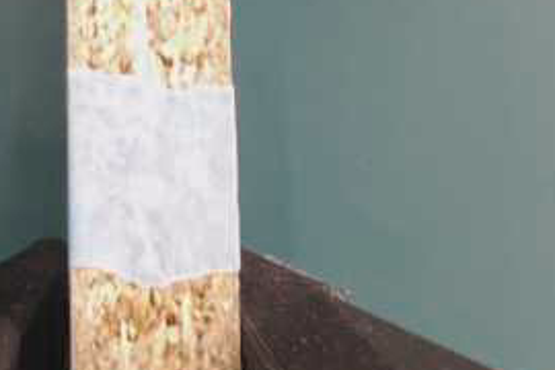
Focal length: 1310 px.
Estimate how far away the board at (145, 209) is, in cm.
12.5
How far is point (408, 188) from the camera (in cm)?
16.7
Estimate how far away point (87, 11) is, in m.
0.13
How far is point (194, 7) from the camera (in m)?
0.13
